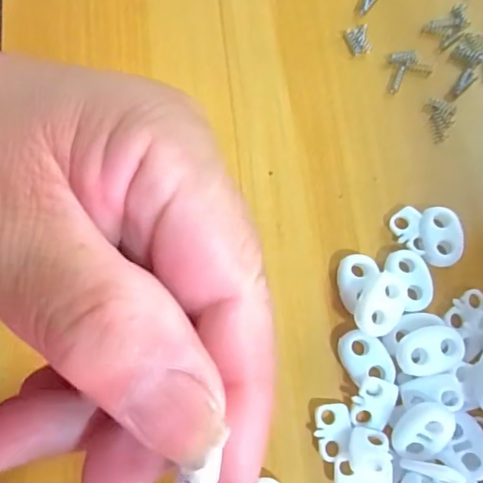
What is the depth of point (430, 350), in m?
0.171
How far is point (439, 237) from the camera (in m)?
0.188
